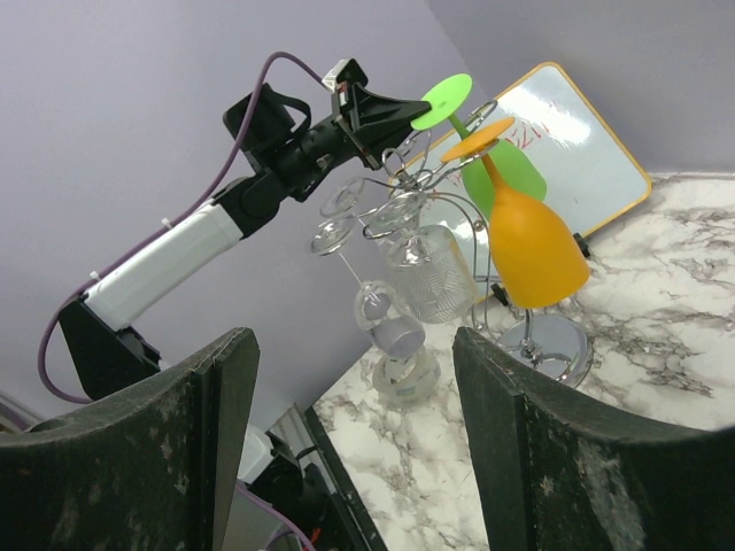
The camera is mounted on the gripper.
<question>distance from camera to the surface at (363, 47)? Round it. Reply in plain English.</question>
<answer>The surface at (363, 47) appears at a camera distance of 33 inches.</answer>
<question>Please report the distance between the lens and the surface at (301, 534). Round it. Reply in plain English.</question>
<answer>The picture puts the surface at (301, 534) at a depth of 25 inches.</answer>
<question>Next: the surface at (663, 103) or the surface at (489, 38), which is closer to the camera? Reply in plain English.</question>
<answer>Out of the surface at (663, 103) and the surface at (489, 38), closest to the camera is the surface at (663, 103).</answer>
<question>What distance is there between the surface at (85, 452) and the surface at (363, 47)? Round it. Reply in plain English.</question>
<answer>The distance of the surface at (85, 452) from the surface at (363, 47) is about 36 inches.</answer>
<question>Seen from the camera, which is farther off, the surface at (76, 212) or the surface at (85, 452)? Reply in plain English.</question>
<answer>Of the surface at (76, 212) and the surface at (85, 452), the one farther from the camera is the surface at (76, 212).</answer>
